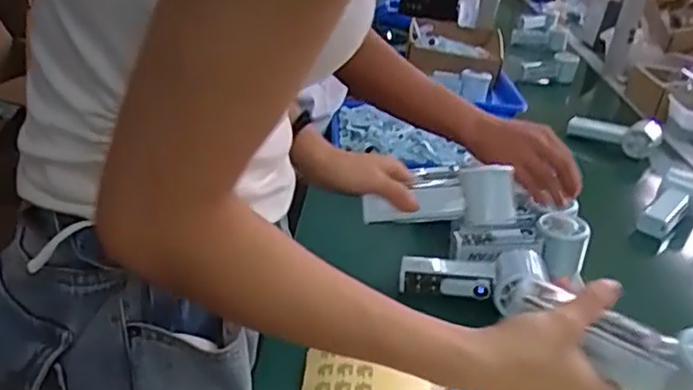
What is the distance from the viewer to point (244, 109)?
12.18 inches

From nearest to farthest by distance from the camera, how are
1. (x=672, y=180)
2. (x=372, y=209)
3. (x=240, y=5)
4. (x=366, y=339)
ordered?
(x=240, y=5)
(x=366, y=339)
(x=372, y=209)
(x=672, y=180)

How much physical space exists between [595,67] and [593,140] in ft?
2.40

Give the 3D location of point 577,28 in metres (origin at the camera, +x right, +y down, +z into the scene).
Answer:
(0.781, -0.564, 2.113)

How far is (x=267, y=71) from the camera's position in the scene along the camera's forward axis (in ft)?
0.99

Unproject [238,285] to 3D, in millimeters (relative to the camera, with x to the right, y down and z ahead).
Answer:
(-58, 49, 335)

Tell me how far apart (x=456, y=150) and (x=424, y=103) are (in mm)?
277

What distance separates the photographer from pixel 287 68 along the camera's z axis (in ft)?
1.00

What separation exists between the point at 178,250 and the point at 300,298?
0.231 ft

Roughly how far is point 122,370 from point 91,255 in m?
0.10

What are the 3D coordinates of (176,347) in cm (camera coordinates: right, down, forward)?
(-11.2, 10.1, 41.2)

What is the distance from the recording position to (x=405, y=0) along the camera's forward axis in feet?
6.02

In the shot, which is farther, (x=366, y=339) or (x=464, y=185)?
(x=464, y=185)

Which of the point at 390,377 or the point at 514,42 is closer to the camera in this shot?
the point at 390,377

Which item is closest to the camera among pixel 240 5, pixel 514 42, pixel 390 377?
pixel 240 5

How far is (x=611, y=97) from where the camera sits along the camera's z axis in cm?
146.4

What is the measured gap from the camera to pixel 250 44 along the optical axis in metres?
0.29

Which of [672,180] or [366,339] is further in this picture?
[672,180]

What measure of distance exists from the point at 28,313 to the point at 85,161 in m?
0.12

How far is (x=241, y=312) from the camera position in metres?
0.34

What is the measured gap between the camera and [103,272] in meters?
0.40

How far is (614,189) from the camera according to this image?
111.3 cm

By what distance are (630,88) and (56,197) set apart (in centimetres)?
135.1
